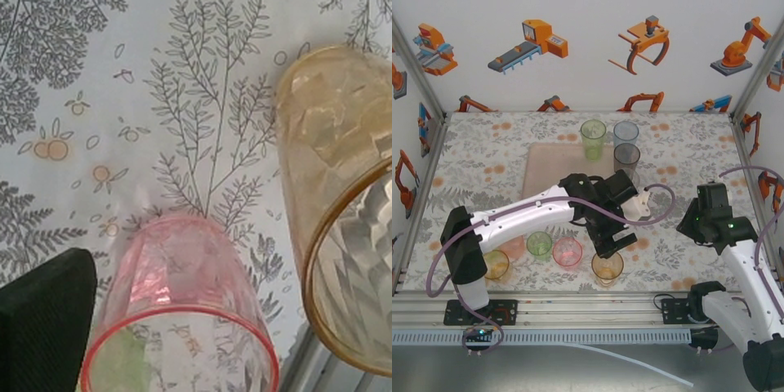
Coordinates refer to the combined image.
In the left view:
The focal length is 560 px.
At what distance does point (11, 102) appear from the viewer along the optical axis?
10.57 inches

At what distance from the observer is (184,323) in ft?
1.077

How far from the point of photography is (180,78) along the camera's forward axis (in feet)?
0.868

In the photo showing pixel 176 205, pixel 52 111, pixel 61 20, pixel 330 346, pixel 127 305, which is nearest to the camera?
pixel 330 346

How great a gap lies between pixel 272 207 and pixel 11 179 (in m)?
0.136

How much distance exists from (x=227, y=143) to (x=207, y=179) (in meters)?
0.022

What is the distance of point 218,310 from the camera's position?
21.8 cm

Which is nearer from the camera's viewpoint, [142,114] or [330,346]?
[330,346]

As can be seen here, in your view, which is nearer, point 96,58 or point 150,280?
point 150,280

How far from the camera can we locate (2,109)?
0.270m

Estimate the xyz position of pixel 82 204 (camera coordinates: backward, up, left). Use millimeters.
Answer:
(-296, -4, 59)

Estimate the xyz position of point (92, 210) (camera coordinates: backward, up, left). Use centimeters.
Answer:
(-29.8, -0.7, 5.4)

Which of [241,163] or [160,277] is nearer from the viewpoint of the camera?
[160,277]

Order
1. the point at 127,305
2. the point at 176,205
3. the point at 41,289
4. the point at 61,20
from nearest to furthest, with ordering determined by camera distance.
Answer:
the point at 41,289 → the point at 127,305 → the point at 61,20 → the point at 176,205

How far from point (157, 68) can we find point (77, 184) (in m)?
0.075

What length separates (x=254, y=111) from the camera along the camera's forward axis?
27.3cm

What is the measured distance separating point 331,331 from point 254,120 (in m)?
0.140

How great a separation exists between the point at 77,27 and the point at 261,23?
3.27 inches

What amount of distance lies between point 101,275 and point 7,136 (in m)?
0.093

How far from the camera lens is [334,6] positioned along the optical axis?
0.817ft

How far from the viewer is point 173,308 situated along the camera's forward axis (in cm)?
21.7

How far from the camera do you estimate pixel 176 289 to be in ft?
0.748

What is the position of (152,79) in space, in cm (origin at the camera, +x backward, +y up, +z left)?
(-26.5, 5.5, 2.0)
